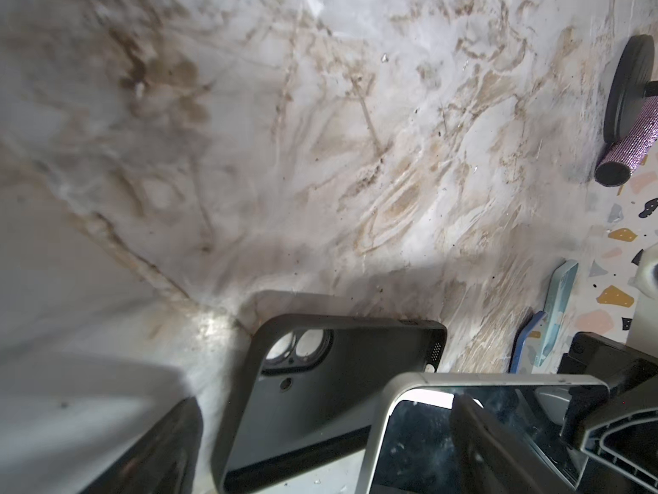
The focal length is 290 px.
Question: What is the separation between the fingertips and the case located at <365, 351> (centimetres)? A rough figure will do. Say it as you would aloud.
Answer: Six centimetres

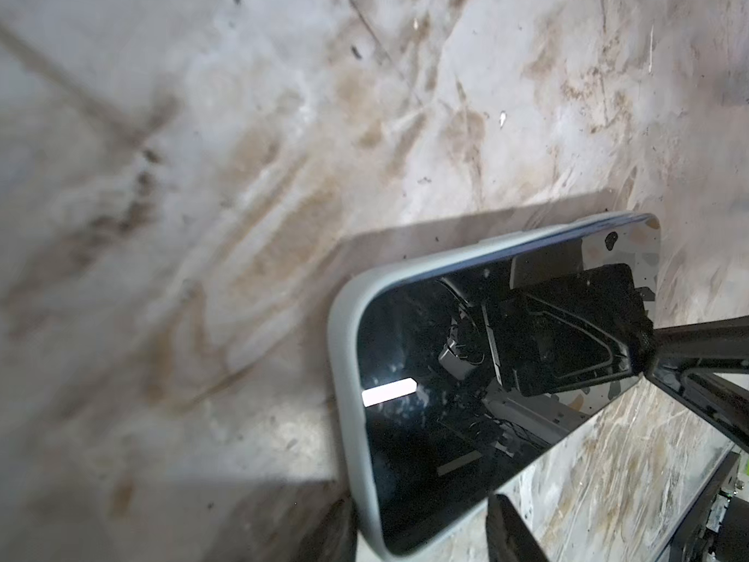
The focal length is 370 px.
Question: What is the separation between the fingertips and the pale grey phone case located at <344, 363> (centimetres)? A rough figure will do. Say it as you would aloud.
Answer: Four centimetres

